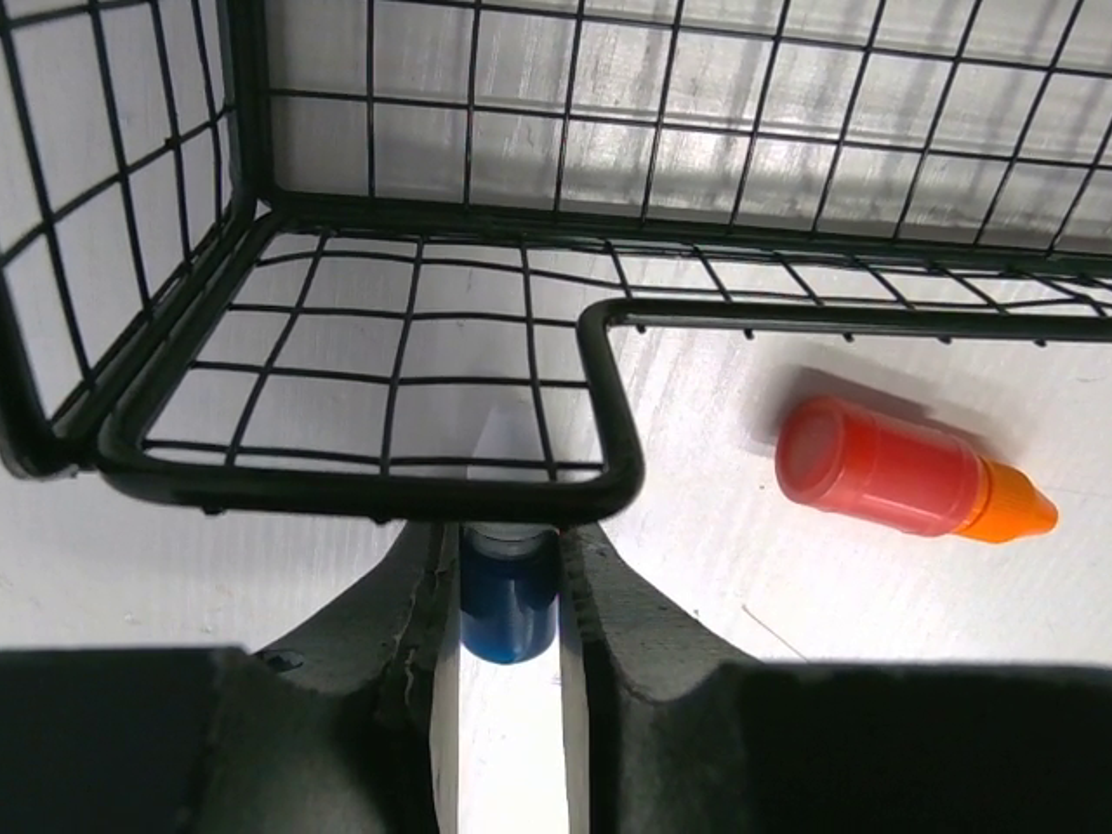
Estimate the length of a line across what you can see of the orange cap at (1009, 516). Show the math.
Physical size ≈ 1.4 cm
Opposite edges: (1001, 543), (1024, 474)
Size in pixels = √((1024 − 1001)² + (543 − 474)²) = 73 px
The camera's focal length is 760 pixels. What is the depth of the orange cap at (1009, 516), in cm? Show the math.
Distance from the camera = focal length × physical size ÷ size in pixels = 760 × 1.4 ÷ 73 = 14.6 cm
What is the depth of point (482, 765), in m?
0.196
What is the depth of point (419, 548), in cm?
11.2
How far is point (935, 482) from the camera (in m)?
0.136
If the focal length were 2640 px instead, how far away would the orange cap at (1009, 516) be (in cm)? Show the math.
Distance from the camera = focal length × physical size ÷ size in pixels = 2640 × 1.4 ÷ 73 = 50.6 cm
